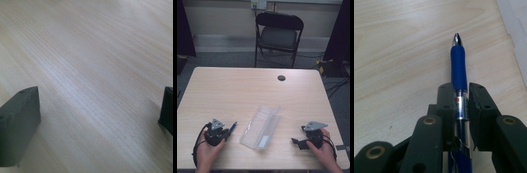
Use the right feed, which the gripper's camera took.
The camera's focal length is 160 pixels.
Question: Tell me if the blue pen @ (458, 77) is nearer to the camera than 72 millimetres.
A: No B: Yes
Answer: A: No

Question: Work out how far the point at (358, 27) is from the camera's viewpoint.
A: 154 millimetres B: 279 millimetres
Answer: A: 154 millimetres

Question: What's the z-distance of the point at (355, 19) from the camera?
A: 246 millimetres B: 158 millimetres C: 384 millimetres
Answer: B: 158 millimetres

